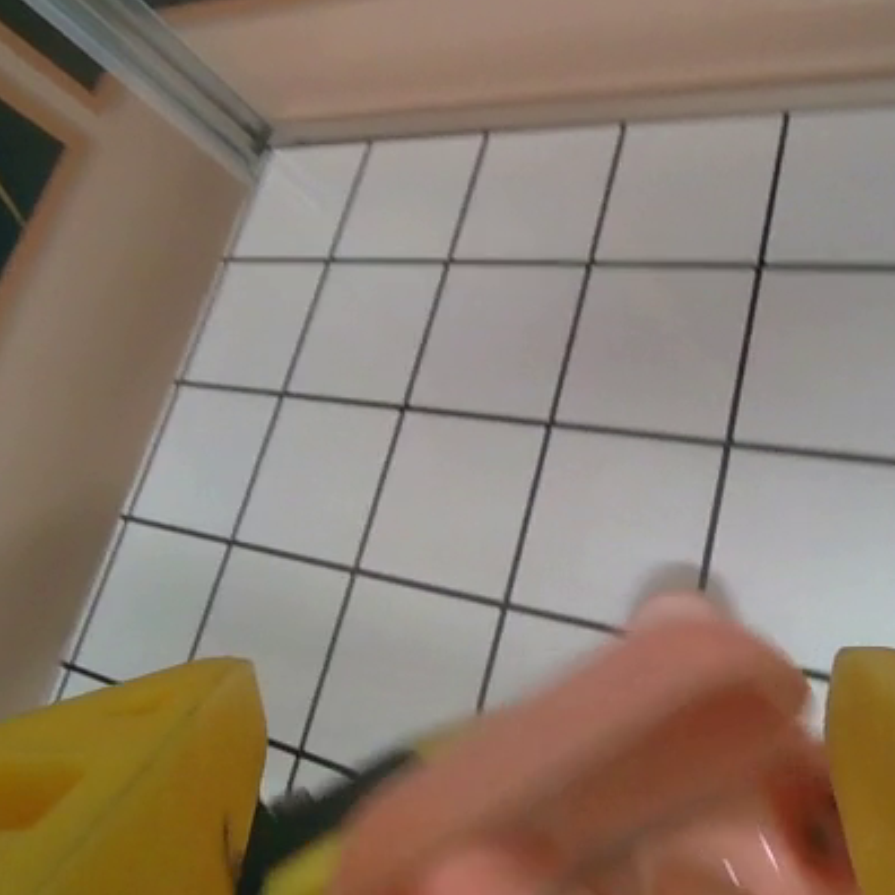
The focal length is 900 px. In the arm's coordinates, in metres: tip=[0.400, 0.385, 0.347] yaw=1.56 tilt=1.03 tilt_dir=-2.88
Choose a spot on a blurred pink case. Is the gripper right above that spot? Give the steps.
Blurred pink case: pixel (636, 746)
Where the gripper would land: (541, 700)
Offset right in the image ~ 0.008 m
Offset up in the image ~ -0.004 m
Image right, in the arm's axes = (cos(yaw), sin(yaw)) = (cos(1.56), sin(1.56)) = (0.011, 1.000)
Image up, in the arm's axes = (-sin(yaw), cos(yaw)) = (-1.000, 0.011)
Move = offset right * image right + offset up * image up = 0.008 * (0.011, 1.000) + (-0.004) * (-1.000, 0.011) = (0.004, 0.008) m
Target = tip + move = (0.400, 0.385) + (0.004, 0.008) = (0.404, 0.393) m
Distance to move = sqrt(0.004**2 + 0.008**2) = 0.009 m
Lined up (within 0.02 m)? 0.009 < 0.02, so yes
